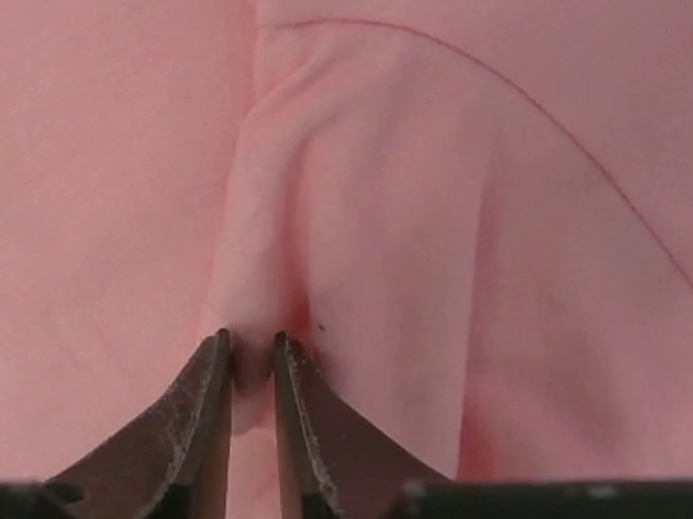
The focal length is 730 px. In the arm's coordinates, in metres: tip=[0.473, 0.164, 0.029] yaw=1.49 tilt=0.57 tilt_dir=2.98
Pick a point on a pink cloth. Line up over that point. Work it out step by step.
Pink cloth: pixel (477, 98)
Spot straight below the gripper: (248, 343)
Error right in the picture ≈ 0.046 m
Error up in the picture ≈ 0.052 m
Picture right, in the arm's axes = (cos(yaw), sin(yaw)) = (cos(1.49), sin(1.49)) = (0.081, 0.997)
Picture up, in the arm's axes = (-sin(yaw), cos(yaw)) = (-0.997, 0.081)
Move = error right * picture right + error up * picture up = 0.046 * (0.081, 0.997) + 0.052 * (-0.997, 0.081) = (-0.048, 0.050) m
New position = tip + move = (0.473, 0.164) + (-0.048, 0.050) = (0.425, 0.214) m
Length of the move = sqrt((-0.048)^2 + 0.050^2) = 0.069 m
Lined up before moving (within 0.02 m)? 0.069 >= 0.02, so no
